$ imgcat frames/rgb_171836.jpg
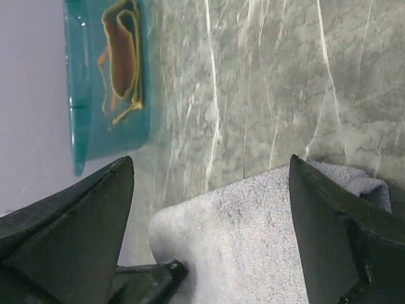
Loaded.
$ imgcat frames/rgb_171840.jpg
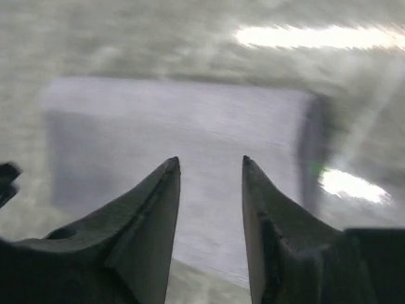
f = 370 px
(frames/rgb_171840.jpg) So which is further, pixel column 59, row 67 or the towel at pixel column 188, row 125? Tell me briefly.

Probably pixel column 59, row 67.

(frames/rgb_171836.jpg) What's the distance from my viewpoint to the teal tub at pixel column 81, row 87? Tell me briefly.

Depth: 14.2 inches.

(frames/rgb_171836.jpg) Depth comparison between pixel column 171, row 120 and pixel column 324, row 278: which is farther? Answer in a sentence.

That would be pixel column 171, row 120.

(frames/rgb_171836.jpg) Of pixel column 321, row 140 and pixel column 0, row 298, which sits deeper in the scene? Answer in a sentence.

Pixel column 321, row 140 sits farther back.

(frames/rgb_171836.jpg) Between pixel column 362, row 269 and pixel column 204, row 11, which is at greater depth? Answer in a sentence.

Pixel column 204, row 11 is further.

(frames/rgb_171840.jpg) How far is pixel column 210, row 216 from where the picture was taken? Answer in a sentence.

The camera is 10.0 inches from pixel column 210, row 216.

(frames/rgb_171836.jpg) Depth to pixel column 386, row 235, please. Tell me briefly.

Maybe 2.8 inches.

